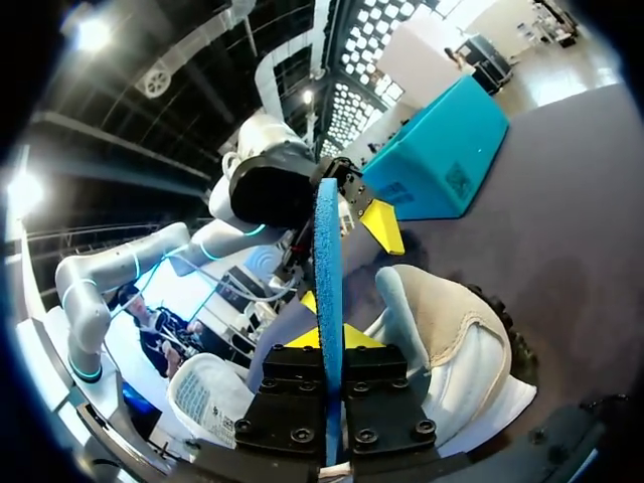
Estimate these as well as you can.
Q: I'd like the distance from the camera to pixel [337, 85].
(1) 0.68 metres
(2) 2.76 metres
(3) 1.37 metres
(4) 5.55 metres
A: (4)
Q: How far would I have to move to get from pixel [279, 252] to pixel [328, 175] in a straight line?
(1) 3.02 metres
(2) 1.60 metres
(3) 5.71 metres
A: (1)
Q: How far from the camera would you say pixel [248, 313] is?
(1) 12.22 metres
(2) 6.37 metres
(3) 23.41 metres
(4) 3.33 metres
A: (4)
